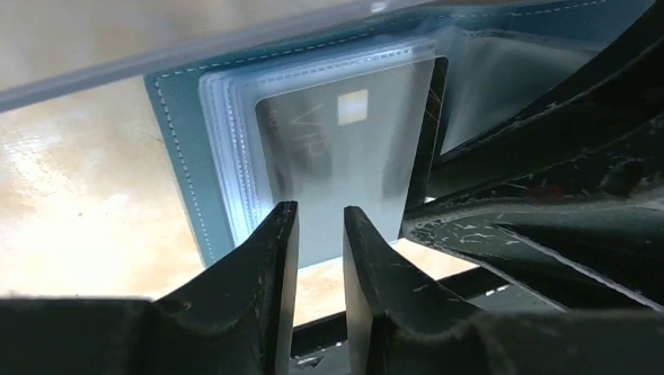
Question: Farther one, the spot at pixel (521, 30) or the spot at pixel (213, 87)?
Answer: The spot at pixel (521, 30) is farther.

Question: Tell me the distance from the viewpoint to the spot at pixel (609, 142). [millimetres]
Answer: It's 109 mm away.

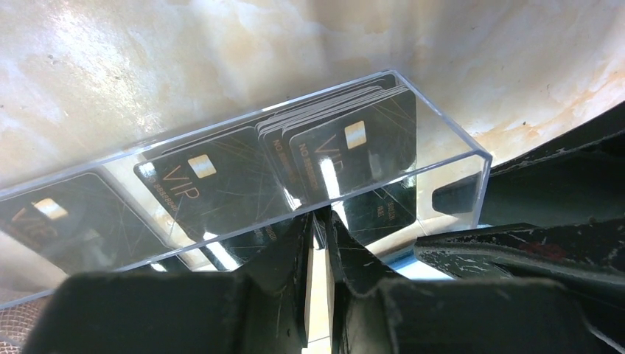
Question: Farther one, the spot at pixel (287, 81) or the spot at pixel (556, 86)?
Answer: The spot at pixel (556, 86) is farther.

Question: Tell me the distance from the viewpoint to the spot at pixel (51, 127). [millimetres]
Answer: It's 122 mm away.

